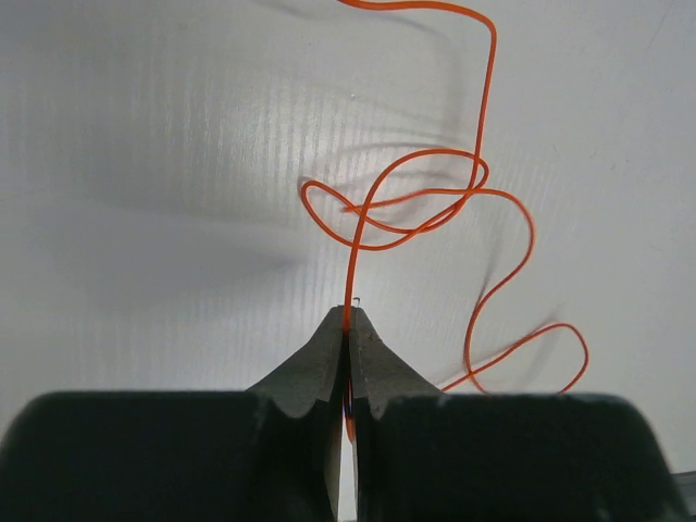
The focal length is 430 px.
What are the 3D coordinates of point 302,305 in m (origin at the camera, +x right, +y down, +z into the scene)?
(-0.020, 0.016, 0.179)

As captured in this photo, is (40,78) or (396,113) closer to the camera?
(40,78)

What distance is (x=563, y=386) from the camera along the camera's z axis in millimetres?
251

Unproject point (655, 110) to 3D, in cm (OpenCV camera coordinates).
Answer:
(14.9, -7.7, 20.6)

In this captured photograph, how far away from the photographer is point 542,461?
30mm

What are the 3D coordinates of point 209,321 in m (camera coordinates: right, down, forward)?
(-0.056, 0.021, 0.168)

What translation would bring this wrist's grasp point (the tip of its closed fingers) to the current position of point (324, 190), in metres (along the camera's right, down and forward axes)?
(-0.009, -0.047, 0.016)

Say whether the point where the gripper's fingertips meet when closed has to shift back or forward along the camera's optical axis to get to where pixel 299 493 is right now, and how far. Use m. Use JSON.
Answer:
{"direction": "back", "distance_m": 0.095}

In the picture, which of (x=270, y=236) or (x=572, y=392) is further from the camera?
(x=572, y=392)

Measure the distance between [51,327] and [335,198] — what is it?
113 mm

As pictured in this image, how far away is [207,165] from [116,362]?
0.271 feet

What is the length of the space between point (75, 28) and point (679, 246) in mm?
302

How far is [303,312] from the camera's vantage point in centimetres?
18.0

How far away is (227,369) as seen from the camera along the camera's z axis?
177 mm

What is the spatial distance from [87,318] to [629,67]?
251 millimetres

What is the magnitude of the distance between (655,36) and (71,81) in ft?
0.780

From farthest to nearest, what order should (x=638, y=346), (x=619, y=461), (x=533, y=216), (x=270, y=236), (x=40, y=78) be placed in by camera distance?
(x=638, y=346), (x=533, y=216), (x=270, y=236), (x=40, y=78), (x=619, y=461)

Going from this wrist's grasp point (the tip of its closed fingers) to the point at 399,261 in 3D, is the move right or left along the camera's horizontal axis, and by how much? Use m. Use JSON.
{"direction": "right", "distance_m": 0.023}

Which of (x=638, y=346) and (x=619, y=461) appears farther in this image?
(x=638, y=346)

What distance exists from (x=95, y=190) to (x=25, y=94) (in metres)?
0.033

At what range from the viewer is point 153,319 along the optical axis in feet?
0.526

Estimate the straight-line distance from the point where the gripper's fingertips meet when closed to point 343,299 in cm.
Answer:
3.4

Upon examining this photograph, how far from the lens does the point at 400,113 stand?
0.166 metres

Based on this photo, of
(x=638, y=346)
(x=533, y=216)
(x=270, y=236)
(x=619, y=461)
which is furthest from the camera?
(x=638, y=346)

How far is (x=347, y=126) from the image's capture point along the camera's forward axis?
0.161 metres

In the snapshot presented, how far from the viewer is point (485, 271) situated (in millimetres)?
204

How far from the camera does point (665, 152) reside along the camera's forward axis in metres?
0.217
